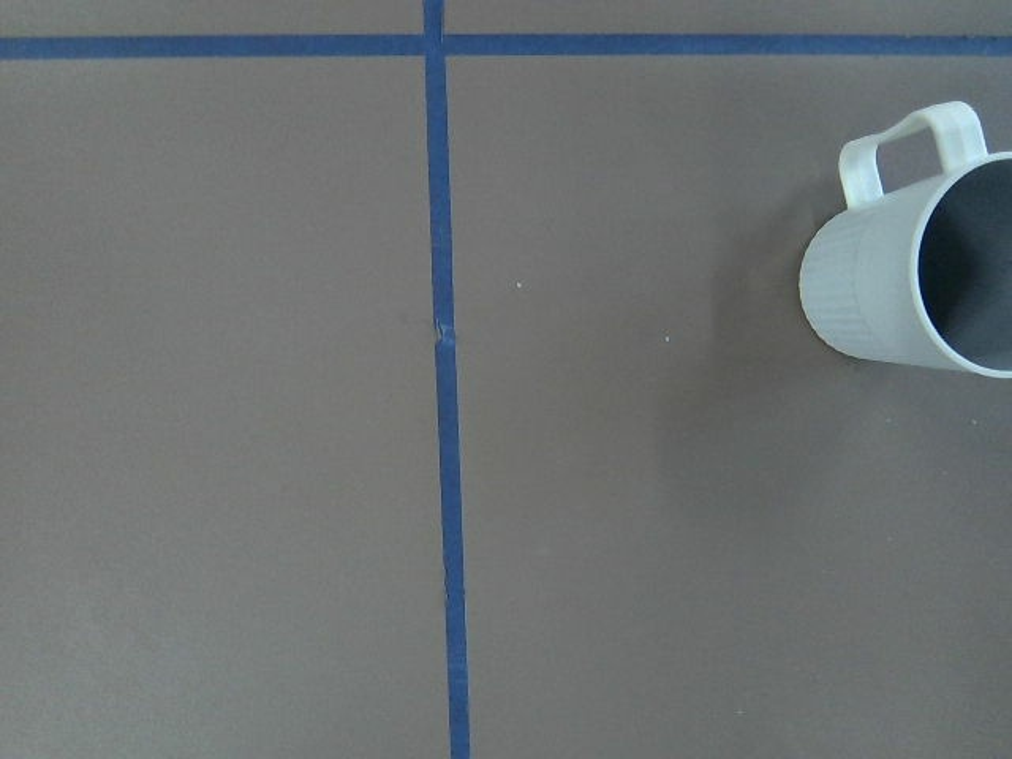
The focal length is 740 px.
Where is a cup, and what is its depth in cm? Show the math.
Pixel: (905, 283)
Edge pixels: (906, 119), (906, 362)
Span in the image = 362 - 119 = 243 px
Real span ~ 10.0 cm
Depth = focal length * real span / span in the image = 740 * 10.0 / 243 = 30.5 cm
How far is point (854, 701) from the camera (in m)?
0.385
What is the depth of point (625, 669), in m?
0.374
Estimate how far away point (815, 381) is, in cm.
37.1
